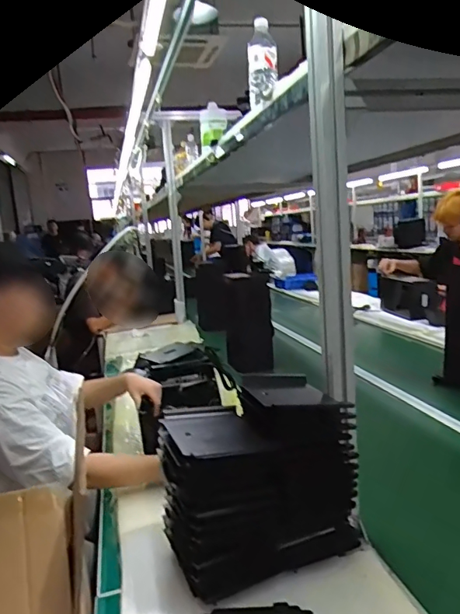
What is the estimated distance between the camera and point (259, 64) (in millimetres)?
1186

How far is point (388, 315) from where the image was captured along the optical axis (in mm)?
2451

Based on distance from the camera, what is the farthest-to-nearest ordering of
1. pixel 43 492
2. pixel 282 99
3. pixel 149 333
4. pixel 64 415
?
pixel 149 333 > pixel 64 415 > pixel 282 99 > pixel 43 492

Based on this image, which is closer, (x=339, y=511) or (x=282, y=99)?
(x=339, y=511)

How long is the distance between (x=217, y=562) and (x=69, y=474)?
456mm

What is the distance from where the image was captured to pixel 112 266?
9.366 feet

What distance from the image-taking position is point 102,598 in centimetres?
75.2

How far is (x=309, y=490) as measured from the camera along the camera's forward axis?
0.728 metres

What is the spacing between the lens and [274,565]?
0.718m

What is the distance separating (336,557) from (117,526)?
418mm

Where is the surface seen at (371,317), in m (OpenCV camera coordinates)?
(0.714, 0.053, 2.484)

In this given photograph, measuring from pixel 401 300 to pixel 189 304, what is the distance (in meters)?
1.134

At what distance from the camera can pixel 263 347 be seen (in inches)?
73.29

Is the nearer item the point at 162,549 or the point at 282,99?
the point at 162,549

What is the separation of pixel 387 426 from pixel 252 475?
0.522m

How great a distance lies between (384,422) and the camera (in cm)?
109.8

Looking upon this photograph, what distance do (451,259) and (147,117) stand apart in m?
1.738

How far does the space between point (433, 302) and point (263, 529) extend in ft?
6.401

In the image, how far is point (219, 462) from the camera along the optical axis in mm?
660

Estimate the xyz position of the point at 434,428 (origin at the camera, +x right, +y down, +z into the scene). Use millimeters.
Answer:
(464, 276, 1112)

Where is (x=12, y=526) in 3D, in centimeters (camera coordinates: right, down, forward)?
(-25.0, 25.3, 56.5)

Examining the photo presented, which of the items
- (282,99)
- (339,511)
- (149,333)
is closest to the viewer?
(339,511)

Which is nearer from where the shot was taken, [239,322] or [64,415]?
[64,415]
